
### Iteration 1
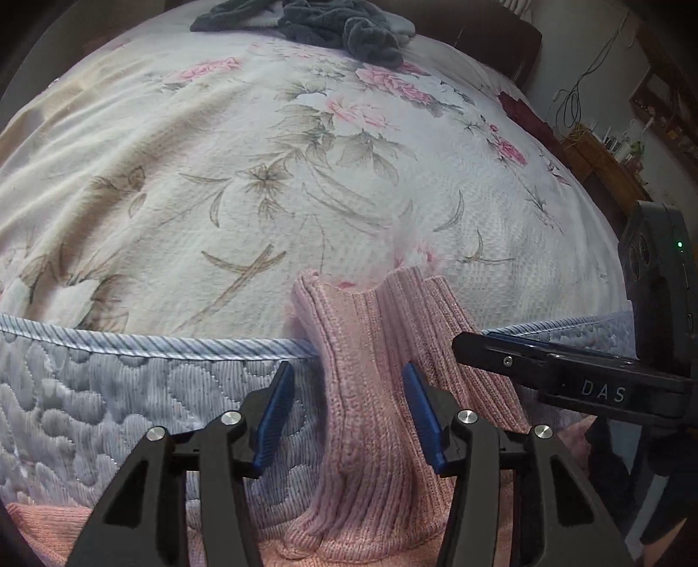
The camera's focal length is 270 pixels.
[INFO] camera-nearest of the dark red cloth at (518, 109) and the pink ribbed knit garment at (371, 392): the pink ribbed knit garment
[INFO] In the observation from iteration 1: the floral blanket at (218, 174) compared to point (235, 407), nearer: point (235, 407)
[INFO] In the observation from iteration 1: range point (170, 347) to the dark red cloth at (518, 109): 112 cm

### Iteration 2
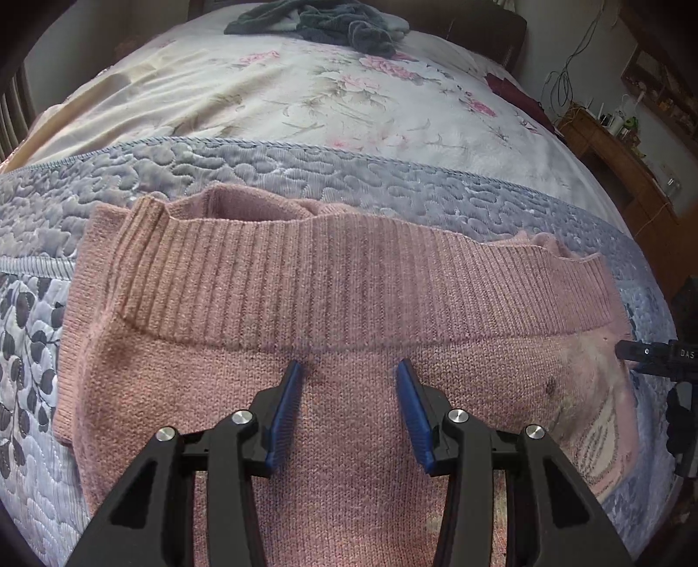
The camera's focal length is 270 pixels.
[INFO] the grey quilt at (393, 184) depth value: 25 cm
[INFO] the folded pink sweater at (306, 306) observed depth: 13 cm
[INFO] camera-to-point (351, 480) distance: 11 cm
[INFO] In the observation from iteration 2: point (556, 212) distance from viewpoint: 30 cm

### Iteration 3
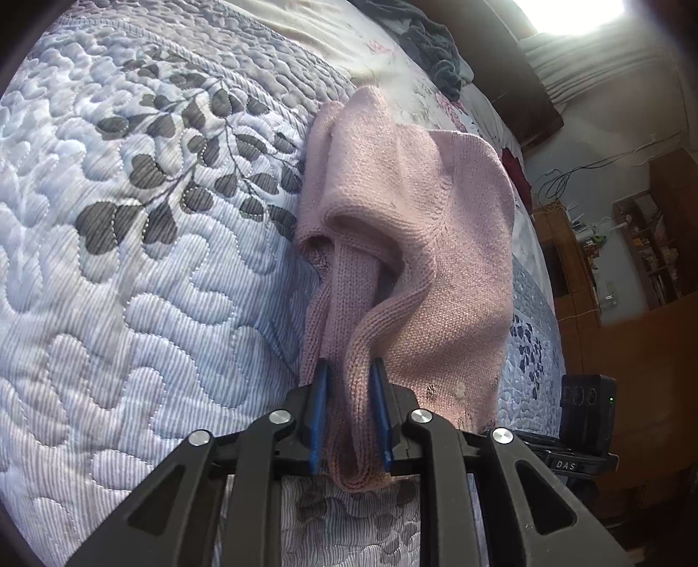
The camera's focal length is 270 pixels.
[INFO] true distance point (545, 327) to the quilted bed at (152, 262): 82 cm
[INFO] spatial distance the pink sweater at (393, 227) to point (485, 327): 11 cm
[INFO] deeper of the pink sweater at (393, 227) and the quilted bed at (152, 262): the pink sweater
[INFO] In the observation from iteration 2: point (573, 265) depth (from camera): 21 cm
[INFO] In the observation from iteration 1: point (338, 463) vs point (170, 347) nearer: point (338, 463)
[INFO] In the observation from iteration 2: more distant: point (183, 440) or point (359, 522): point (359, 522)
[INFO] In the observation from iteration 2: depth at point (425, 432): 7 cm
